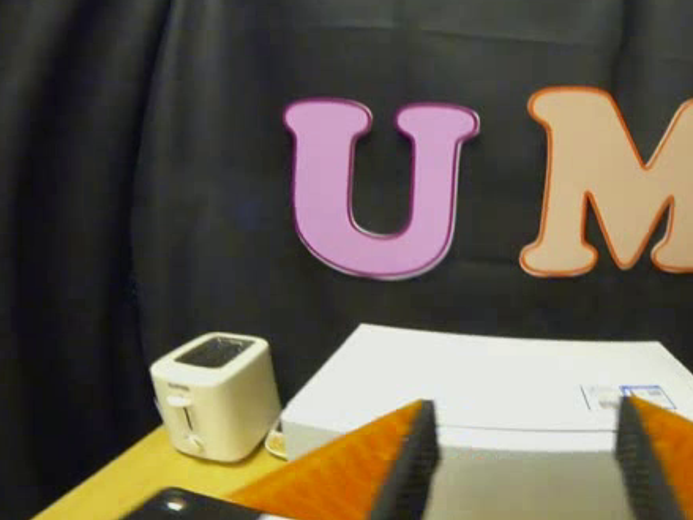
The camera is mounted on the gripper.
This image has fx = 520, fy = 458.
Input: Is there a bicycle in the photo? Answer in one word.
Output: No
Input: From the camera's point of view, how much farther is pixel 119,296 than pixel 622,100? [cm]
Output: 22.3 cm.
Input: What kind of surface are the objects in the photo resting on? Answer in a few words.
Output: A yellowish wooden tabletop
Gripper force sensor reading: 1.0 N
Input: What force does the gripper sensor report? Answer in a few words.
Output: 1.0 N
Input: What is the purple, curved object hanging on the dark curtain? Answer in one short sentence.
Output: It is a decorative letter U.
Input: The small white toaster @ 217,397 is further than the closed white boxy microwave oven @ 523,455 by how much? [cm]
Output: 27.3 cm.
